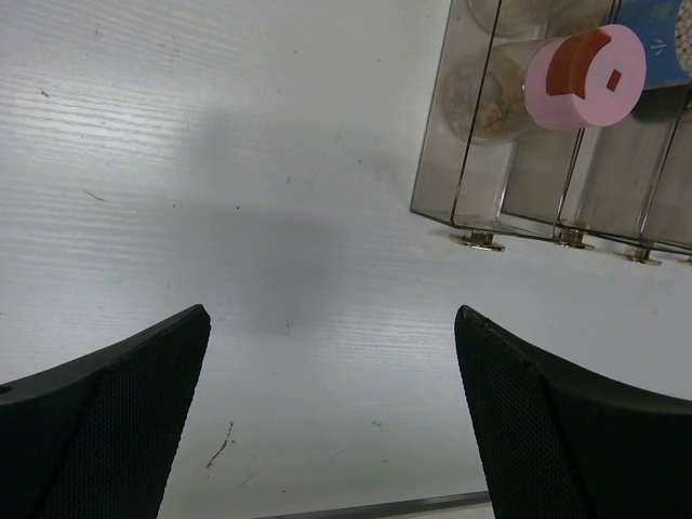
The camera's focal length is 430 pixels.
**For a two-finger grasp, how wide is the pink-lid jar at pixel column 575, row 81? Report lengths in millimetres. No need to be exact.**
50 millimeters

